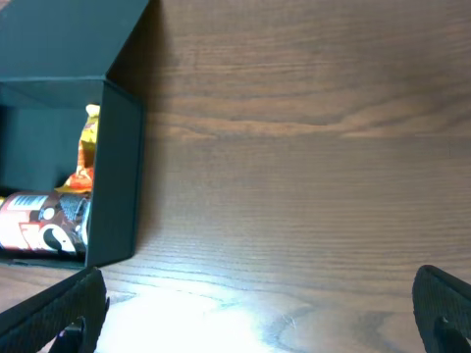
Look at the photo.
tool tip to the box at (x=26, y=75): 34.5 cm
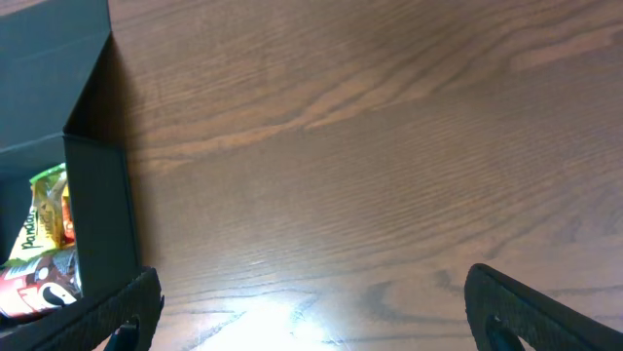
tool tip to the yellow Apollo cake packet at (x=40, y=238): 37.2 cm
